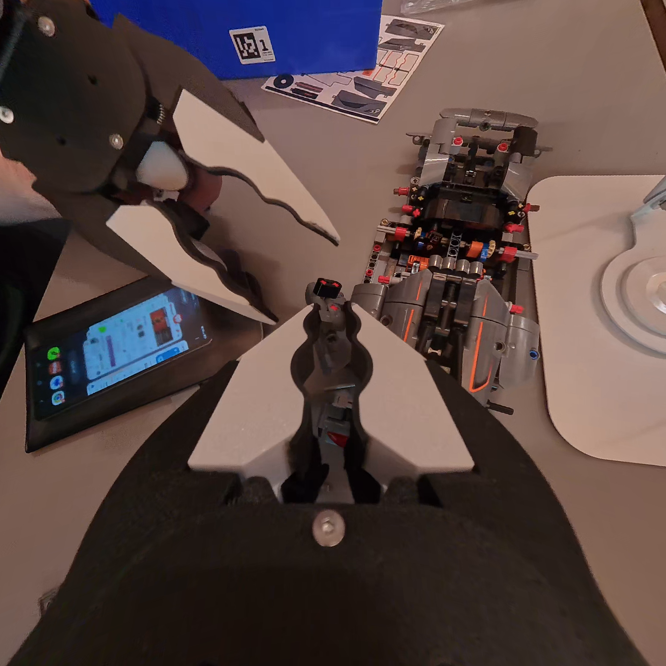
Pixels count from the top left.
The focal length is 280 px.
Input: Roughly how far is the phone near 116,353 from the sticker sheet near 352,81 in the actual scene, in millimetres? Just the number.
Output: 365
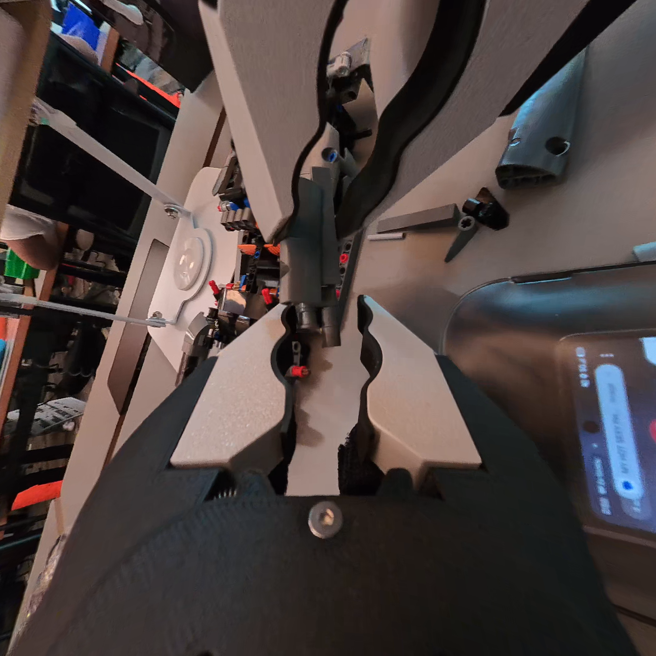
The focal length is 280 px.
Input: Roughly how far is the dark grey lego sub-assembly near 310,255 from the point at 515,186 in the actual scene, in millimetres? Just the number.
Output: 108
